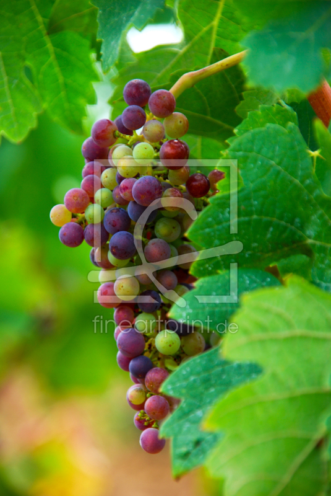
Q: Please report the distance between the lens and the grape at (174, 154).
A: About 30.3 cm
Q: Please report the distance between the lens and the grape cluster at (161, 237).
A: About 31.6 cm
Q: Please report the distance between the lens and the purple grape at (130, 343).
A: About 31.3 cm
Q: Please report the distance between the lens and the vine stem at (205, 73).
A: About 32.6 cm
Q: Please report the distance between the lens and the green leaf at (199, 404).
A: About 25.9 cm
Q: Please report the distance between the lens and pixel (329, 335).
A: About 24.1 cm
